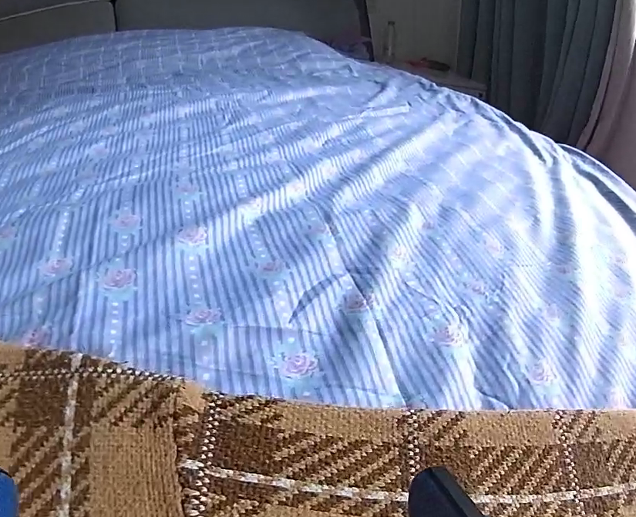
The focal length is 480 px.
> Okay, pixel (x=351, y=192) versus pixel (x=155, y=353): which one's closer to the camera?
pixel (x=155, y=353)
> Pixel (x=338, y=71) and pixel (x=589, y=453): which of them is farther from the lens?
pixel (x=338, y=71)
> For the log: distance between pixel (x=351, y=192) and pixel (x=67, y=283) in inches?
10.7 inches
